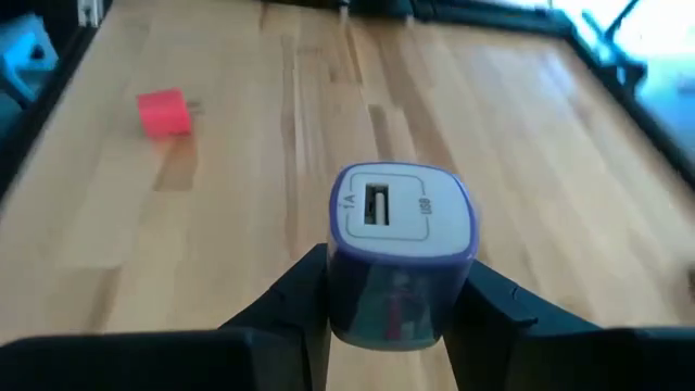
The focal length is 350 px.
Guess how far the red block at column 164, row 112 is from the lens. In meters, please. Just the number.
0.322
Would you say the lavender USB charger at column 404, row 252 lies more than 0.1 metres from where the camera is? Write 1 for yes and 0 for no.
0
Straight-line distance, the red block at column 164, row 112 to the lavender USB charger at column 404, row 252 (meters)? Just the number.
0.329
